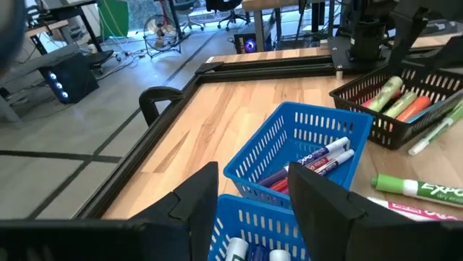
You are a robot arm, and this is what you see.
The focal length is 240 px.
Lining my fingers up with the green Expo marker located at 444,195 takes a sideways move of 192 millimetres to the right.
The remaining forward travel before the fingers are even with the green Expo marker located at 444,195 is 92 millimetres.
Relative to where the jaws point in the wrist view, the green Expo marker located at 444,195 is 77 millimetres down.
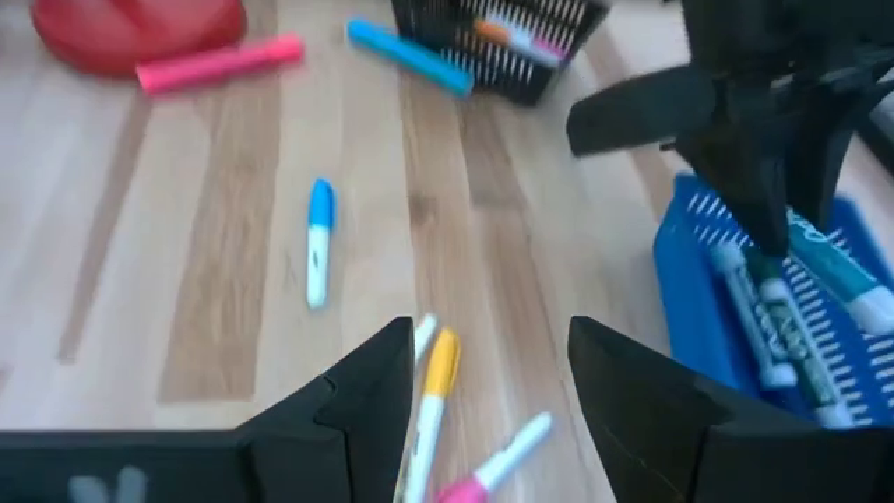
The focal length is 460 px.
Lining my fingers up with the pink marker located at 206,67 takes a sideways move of 191 millimetres to the left.
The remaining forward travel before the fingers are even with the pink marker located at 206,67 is 264 millimetres.
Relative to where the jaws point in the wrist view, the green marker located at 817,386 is 98 millimetres down.
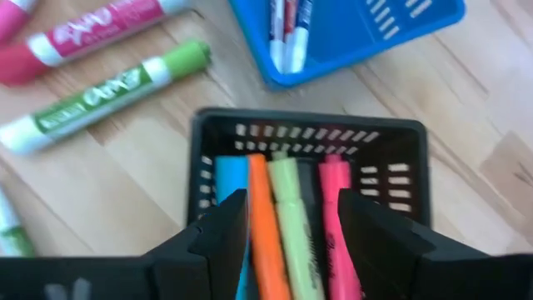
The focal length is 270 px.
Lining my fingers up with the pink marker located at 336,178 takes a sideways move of 31 millimetres to the right.
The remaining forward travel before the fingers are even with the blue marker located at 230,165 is 29 millimetres.
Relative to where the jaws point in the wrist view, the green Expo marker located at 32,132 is 14 millimetres up.
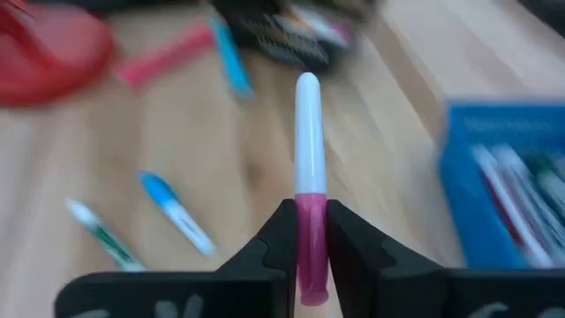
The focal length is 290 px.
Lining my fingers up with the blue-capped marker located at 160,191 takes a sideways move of 108 millimetres to the left.
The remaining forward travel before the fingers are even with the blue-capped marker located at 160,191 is 106 millimetres.
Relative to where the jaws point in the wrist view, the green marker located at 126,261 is 79 millimetres down.
